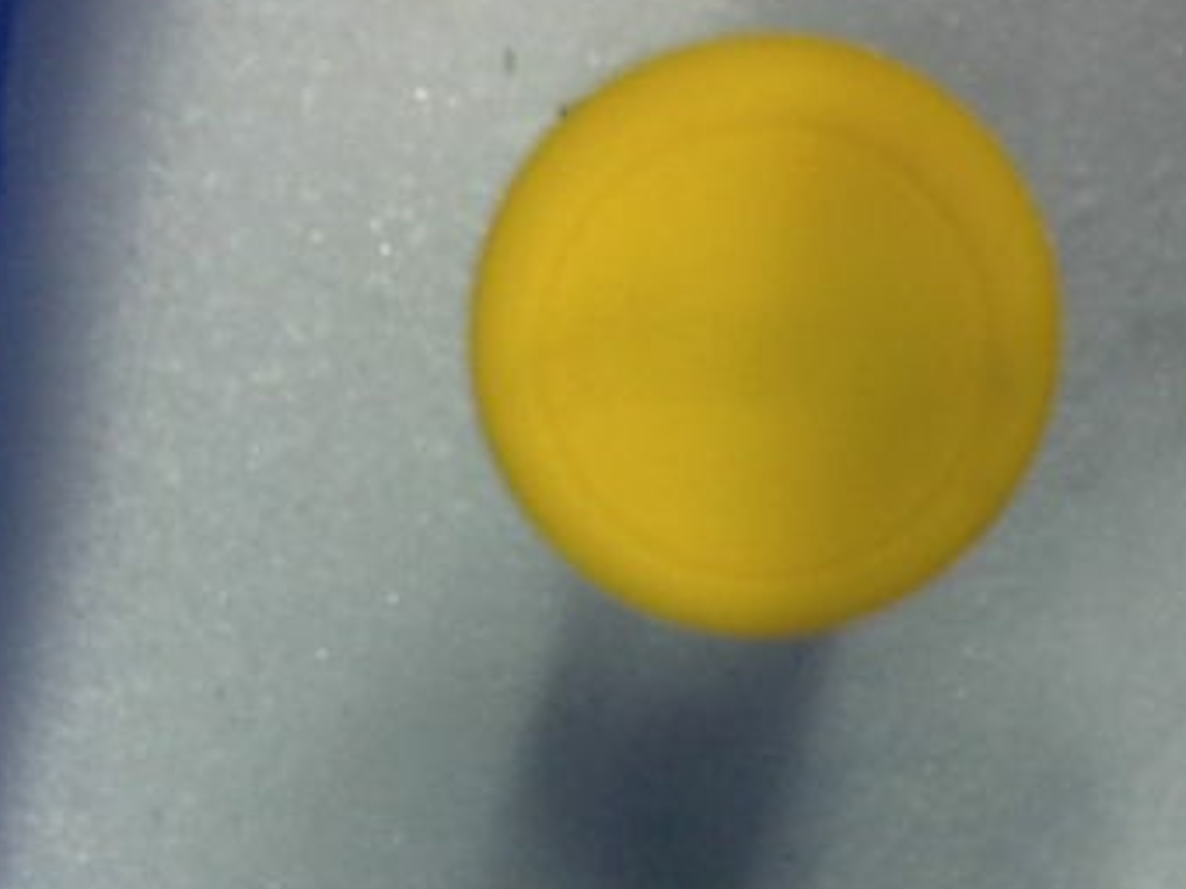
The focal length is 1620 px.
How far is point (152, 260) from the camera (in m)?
0.175
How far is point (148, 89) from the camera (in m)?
0.170
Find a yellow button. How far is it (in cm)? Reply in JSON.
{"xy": [767, 281], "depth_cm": 10.2}
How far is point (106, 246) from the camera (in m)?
0.174
